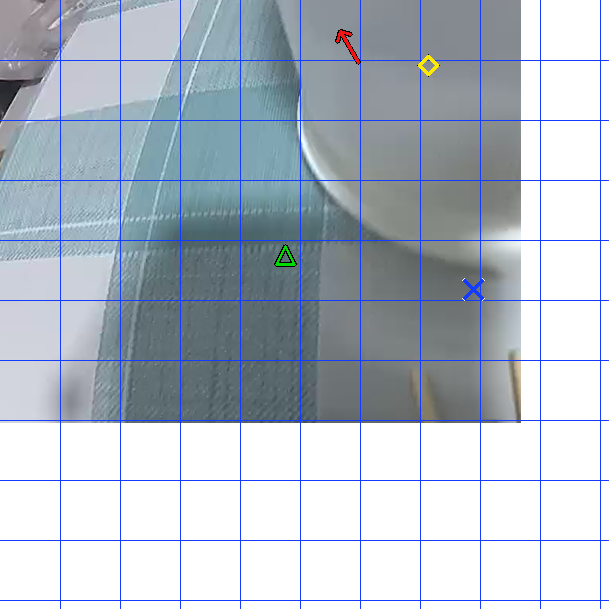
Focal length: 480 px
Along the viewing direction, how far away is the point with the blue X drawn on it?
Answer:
12.5 cm
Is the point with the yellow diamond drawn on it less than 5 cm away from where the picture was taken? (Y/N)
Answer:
N
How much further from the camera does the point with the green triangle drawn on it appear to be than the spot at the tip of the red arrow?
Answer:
6.6 cm
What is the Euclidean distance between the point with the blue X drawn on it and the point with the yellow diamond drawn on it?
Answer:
7.7 cm
